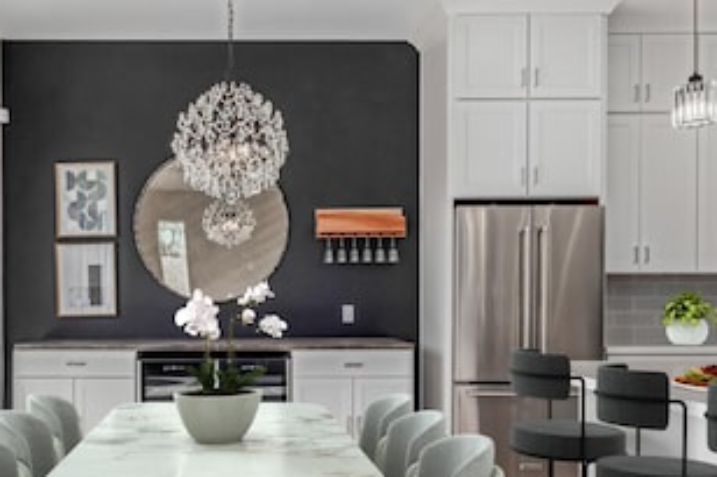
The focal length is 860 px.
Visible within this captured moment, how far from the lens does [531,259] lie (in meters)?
5.36

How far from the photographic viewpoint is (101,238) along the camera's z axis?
576 centimetres

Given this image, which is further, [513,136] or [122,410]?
[513,136]

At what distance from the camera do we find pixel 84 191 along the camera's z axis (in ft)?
18.9

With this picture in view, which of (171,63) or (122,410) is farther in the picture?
(171,63)

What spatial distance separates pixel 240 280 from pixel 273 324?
3.10 meters

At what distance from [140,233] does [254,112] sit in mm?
2283

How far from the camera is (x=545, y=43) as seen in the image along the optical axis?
18.2ft

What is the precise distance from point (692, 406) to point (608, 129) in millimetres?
2914

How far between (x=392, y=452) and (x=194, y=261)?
3154 mm

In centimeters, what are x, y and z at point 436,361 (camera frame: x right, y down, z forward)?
(49, 80, 562)

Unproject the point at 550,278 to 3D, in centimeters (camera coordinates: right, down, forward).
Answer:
(113, 25, 537)

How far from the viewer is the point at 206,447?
8.02ft

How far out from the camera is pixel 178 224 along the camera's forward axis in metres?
5.80

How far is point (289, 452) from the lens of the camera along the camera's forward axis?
2.39 m

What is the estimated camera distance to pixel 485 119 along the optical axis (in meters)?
5.48

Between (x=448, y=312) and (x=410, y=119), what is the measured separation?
1.50 meters

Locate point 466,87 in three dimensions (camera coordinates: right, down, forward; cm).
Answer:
(63, -91, 546)

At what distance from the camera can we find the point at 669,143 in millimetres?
5976

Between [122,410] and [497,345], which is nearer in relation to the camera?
[122,410]

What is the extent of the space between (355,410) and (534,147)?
1.95 metres
